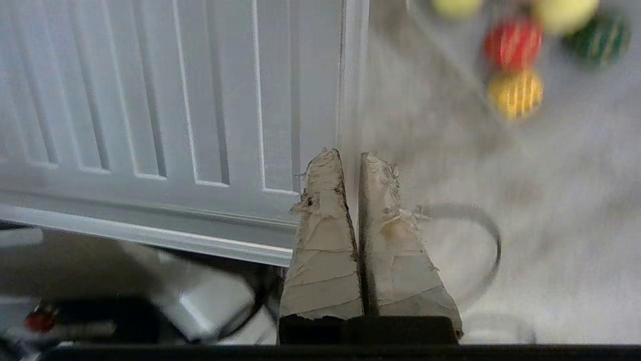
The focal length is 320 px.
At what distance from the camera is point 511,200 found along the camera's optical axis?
1.782 ft

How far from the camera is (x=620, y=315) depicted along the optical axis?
704mm

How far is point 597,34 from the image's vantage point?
0.36 meters

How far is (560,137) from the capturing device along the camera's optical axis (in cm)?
48.2

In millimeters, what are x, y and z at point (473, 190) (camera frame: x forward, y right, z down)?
(534, 253, 15)

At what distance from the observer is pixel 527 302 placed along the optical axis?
67.5 centimetres

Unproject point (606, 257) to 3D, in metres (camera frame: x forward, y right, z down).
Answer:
(0.607, 0.544, 0.145)

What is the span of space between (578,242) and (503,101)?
1.224 feet

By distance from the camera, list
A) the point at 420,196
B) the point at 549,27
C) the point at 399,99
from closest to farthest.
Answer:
the point at 549,27 → the point at 399,99 → the point at 420,196

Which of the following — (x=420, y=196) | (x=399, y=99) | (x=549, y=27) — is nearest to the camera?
(x=549, y=27)

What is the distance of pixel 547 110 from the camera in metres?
0.46

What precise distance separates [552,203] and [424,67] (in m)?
0.34

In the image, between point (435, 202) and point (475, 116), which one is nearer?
point (475, 116)

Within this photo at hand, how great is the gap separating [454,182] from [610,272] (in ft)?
1.34

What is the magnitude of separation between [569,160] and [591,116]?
0.07 meters

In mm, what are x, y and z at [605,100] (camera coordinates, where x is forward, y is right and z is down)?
(451, 403, -116)

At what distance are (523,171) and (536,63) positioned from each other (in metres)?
0.17

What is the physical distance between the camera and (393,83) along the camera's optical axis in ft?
1.47

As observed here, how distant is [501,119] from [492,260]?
0.29m

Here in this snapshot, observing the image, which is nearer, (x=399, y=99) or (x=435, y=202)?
(x=399, y=99)

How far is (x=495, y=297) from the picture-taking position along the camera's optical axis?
2.197ft

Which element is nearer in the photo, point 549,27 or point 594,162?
point 549,27

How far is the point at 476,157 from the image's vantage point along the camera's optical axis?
0.50m
